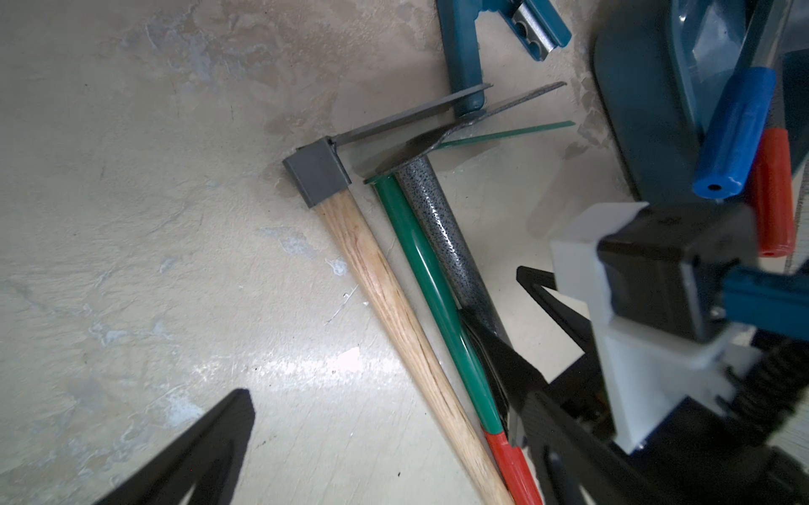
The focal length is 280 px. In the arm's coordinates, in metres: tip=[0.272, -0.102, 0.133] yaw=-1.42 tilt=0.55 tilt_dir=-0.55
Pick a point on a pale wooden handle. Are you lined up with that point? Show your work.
Pale wooden handle: at (346, 225)
Where the gripper would land: (333, 310)
Error right in the image ≈ 0.005 m
Error up in the image ≈ 0.058 m
Image right, in the arm's axes = (cos(yaw), sin(yaw)) = (cos(-1.42), sin(-1.42)) = (0.150, -0.989)
Image up, in the arm's axes = (-sin(yaw), cos(yaw)) = (0.989, 0.150)
Move = error right · image right + error up · image up = 0.005 · (0.150, -0.989) + 0.058 · (0.989, 0.150) = (0.058, 0.004) m
Target = tip + move = (0.272, -0.102) + (0.058, 0.004) = (0.330, -0.098) m
Length of the move = √(0.058² + 0.004²) = 0.058 m
Lined up (within 0.02 m)? 0.058 ≥ 0.02, so no
